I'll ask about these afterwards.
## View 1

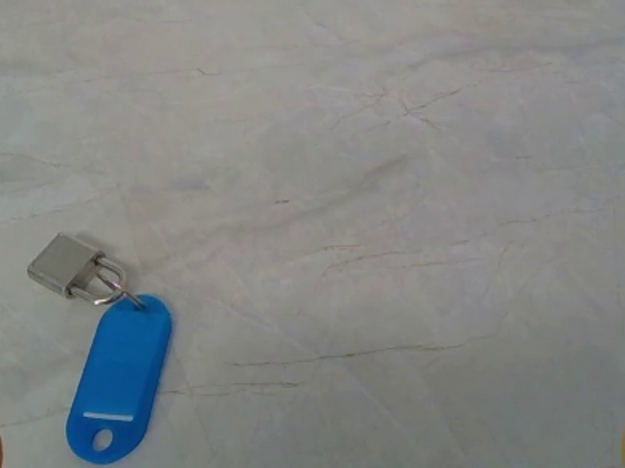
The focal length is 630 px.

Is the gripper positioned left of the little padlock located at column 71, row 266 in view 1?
nope
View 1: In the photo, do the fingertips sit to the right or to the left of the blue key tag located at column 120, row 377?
right
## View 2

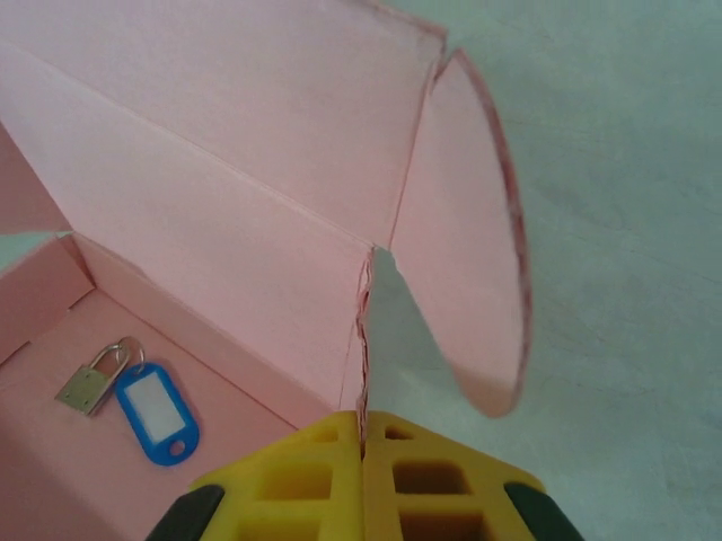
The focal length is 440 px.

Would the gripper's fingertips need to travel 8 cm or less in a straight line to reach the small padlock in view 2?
nope
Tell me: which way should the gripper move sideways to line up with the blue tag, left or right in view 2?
left
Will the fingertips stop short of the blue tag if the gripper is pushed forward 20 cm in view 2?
nope
